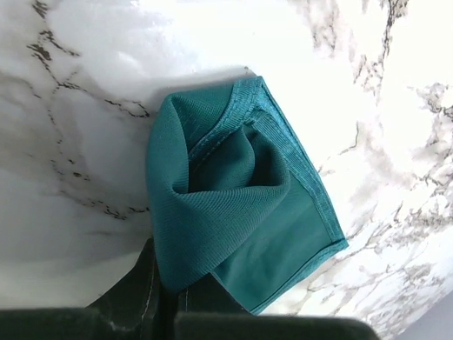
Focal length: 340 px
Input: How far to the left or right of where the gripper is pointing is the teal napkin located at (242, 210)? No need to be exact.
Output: That's 0.02 m right.
